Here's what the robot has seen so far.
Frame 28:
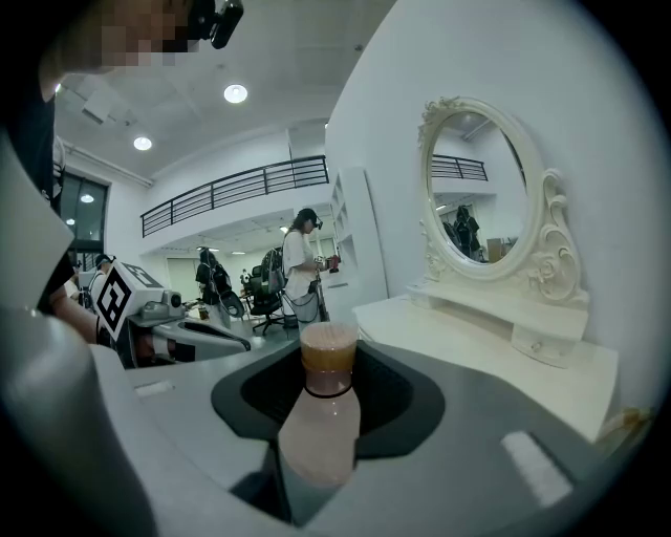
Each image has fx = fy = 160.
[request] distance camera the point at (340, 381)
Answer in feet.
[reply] 0.3 ft.
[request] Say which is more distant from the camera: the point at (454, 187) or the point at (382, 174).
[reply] The point at (382, 174).
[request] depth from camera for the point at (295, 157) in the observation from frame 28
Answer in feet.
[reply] 12.2 ft.
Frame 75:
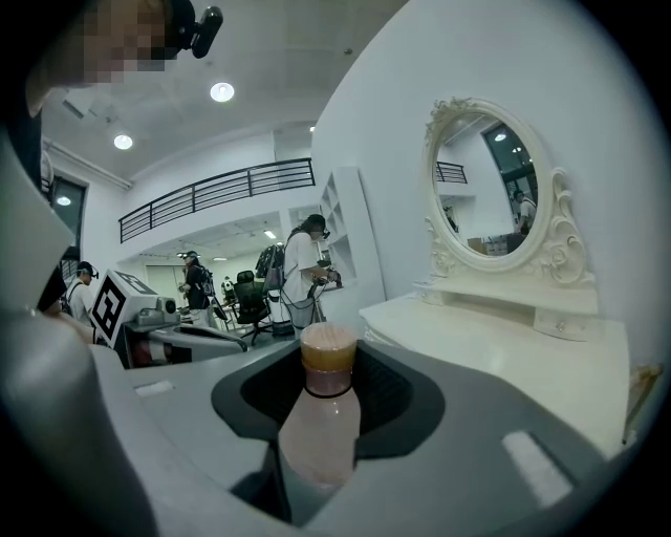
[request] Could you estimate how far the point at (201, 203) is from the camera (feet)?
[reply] 10.1 ft.
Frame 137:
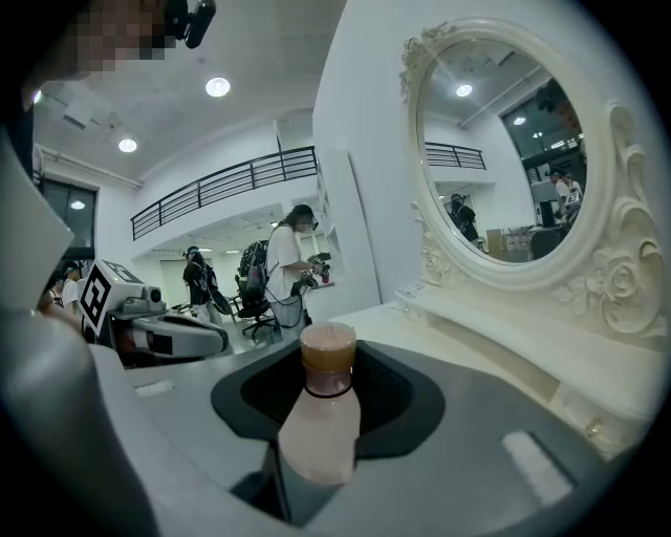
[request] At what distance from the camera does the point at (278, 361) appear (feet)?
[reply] 0.2 ft.
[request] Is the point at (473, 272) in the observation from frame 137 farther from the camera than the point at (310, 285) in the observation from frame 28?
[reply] Nope.
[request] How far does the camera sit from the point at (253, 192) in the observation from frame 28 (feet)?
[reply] 11.6 ft.
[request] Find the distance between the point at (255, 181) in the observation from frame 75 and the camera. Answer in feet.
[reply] 11.0 ft.
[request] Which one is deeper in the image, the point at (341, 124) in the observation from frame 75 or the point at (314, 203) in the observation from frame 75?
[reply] The point at (314, 203) in the observation from frame 75.
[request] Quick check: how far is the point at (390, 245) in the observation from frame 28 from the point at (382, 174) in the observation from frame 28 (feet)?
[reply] 1.9 ft.
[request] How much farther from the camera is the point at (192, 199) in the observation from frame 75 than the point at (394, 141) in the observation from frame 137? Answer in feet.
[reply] 8.1 ft.
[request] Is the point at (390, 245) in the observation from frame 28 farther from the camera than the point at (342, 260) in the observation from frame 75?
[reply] Nope.
